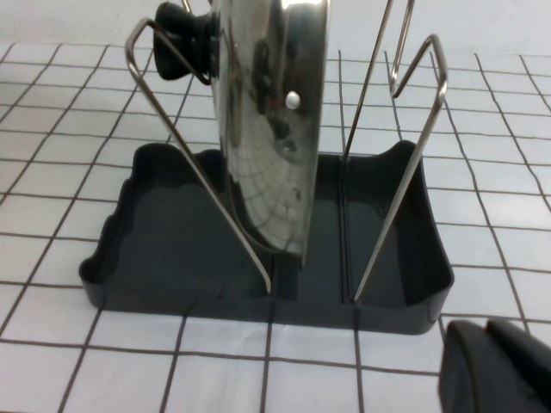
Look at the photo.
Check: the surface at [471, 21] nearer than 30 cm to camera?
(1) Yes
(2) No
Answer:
(2)
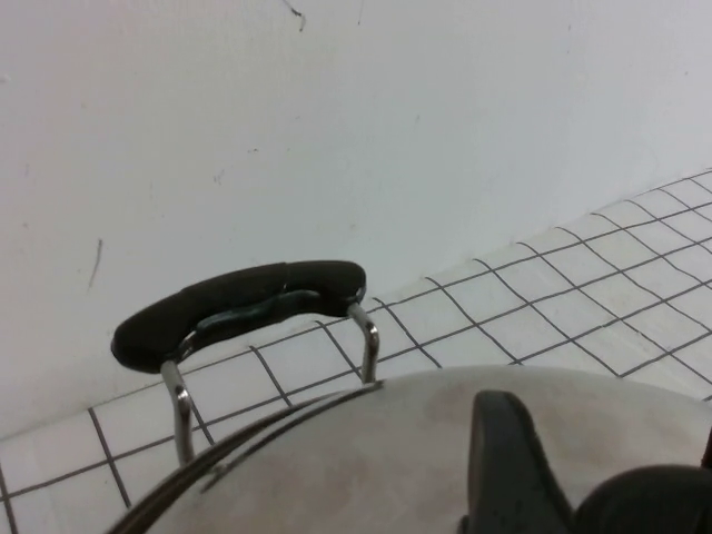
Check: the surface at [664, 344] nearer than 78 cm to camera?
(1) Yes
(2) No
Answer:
(1)
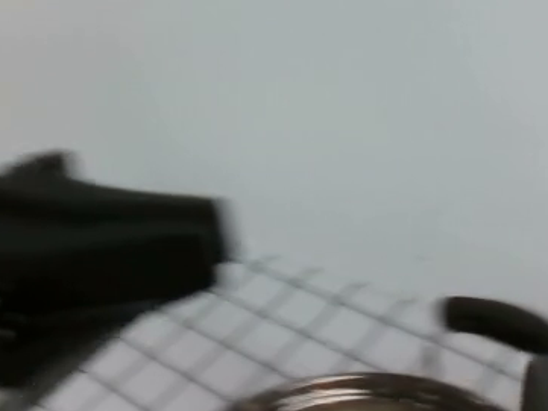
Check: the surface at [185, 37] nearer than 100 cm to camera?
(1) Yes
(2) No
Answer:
(1)
